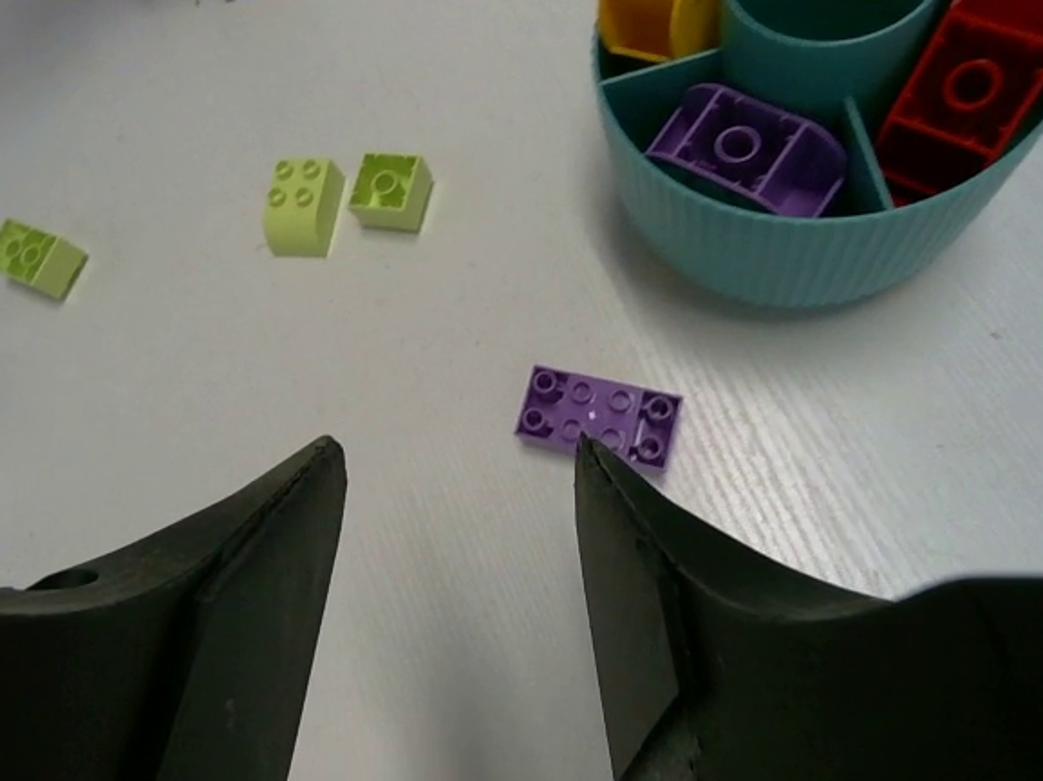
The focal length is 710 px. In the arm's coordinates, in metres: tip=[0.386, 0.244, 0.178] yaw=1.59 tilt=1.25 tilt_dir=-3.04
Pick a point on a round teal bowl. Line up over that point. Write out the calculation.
Round teal bowl: at (760, 257)
Where the gripper would land: (563, 545)
Error right in the image ≈ 0.080 m
Error up in the image ≈ 0.084 m
Image right, in the arm's axes = (cos(yaw), sin(yaw)) = (cos(1.59), sin(1.59)) = (-0.019, 1.000)
Image up, in the arm's axes = (-sin(yaw), cos(yaw)) = (-1.000, -0.019)
Move = error right × image right + error up × image up = 0.080 × (-0.019, 1.000) + 0.084 × (-1.000, -0.019) = (-0.086, 0.078) m
Goal = tip + move = (0.386, 0.244) + (-0.086, 0.078) = (0.300, 0.322) m
Length of the move = √((-0.086)² + 0.078²) = 0.116 m
Lined up before moving (within 0.02 m)? 0.116 ≥ 0.02, so no
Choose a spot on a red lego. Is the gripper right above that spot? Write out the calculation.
Red lego: at (996, 49)
Where the gripper would land: (563, 545)
Error right in the image ≈ 0.144 m
Error up in the image ≈ 0.123 m
Image right, in the arm's axes = (cos(yaw), sin(yaw)) = (cos(1.59), sin(1.59)) = (-0.019, 1.000)
Image up, in the arm's axes = (-sin(yaw), cos(yaw)) = (-1.000, -0.019)
Move = error right × image right + error up × image up = 0.144 × (-0.019, 1.000) + 0.123 × (-1.000, -0.019) = (-0.126, 0.142) m
Goal = tip + move = (0.386, 0.244) + (-0.126, 0.142) = (0.260, 0.386) m
Length of the move = √((-0.126)² + 0.142²) = 0.190 m
Lined up (within 0.02 m)? 0.190 ≥ 0.02, so no
